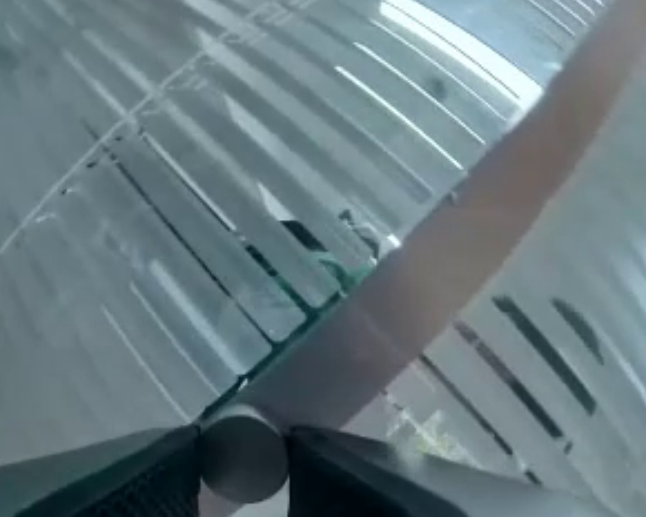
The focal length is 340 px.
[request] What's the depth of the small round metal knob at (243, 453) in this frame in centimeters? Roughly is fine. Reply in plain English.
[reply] The depth is 9 centimetres.
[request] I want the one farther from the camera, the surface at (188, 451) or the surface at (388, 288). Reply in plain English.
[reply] The more distant is the surface at (388, 288).
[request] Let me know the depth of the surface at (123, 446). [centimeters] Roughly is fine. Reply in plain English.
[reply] About 6 centimetres.
